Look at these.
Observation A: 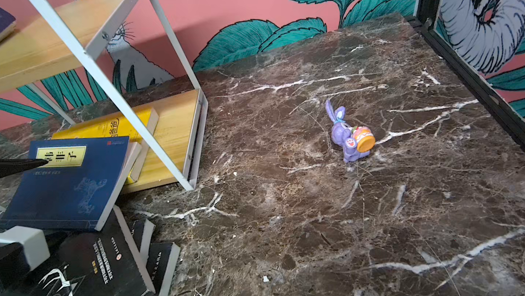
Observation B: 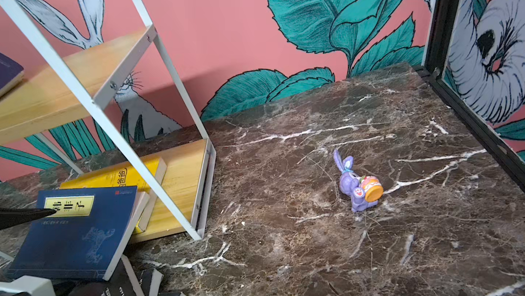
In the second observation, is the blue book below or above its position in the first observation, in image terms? below
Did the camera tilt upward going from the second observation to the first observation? no
